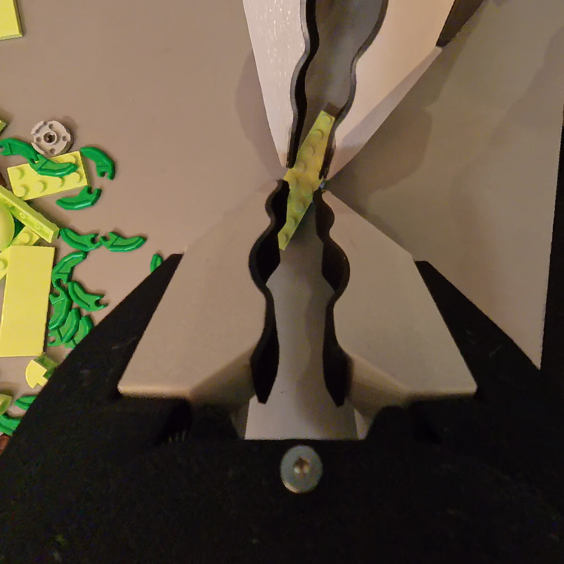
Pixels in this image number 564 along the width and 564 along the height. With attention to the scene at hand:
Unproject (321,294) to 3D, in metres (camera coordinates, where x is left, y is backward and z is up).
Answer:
(-0.019, -0.171, -0.004)

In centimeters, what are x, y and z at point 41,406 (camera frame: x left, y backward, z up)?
(4.1, -6.9, -2.0)

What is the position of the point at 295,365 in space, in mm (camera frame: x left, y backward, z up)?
(-7, -175, -37)

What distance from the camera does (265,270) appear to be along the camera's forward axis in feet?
0.312

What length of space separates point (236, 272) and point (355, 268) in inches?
1.21

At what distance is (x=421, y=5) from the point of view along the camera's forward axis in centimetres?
9.0

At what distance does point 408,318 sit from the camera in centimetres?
7.9

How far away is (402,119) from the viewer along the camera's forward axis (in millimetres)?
159

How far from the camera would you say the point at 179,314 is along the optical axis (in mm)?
83

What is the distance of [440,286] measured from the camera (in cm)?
8.6

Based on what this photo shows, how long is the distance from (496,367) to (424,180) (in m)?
0.118

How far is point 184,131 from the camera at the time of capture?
16.3cm

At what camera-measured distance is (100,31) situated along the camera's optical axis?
6.19 inches

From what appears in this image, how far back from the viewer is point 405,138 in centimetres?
16.1
